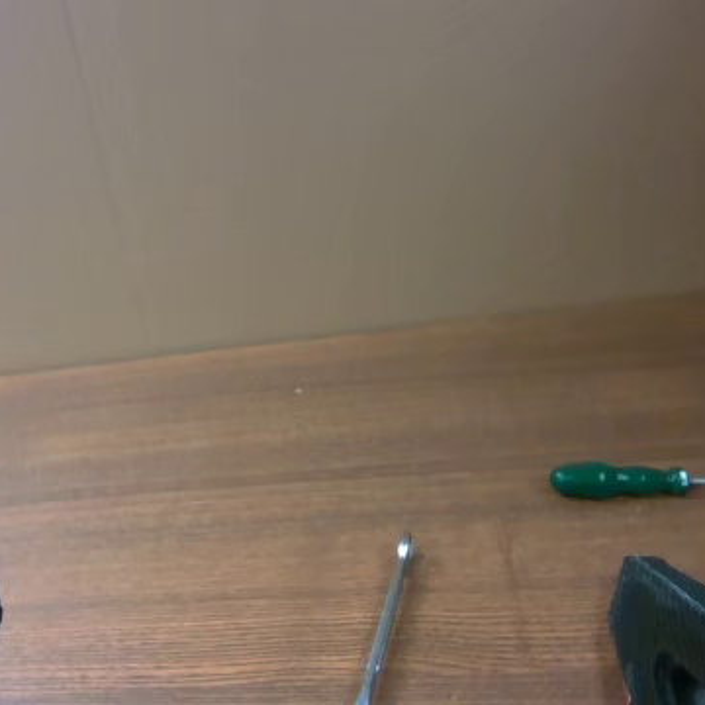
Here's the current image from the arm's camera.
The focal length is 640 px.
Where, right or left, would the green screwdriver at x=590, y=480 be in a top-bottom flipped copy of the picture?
Right.
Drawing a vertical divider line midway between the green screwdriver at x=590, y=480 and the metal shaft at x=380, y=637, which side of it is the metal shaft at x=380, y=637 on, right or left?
Left.
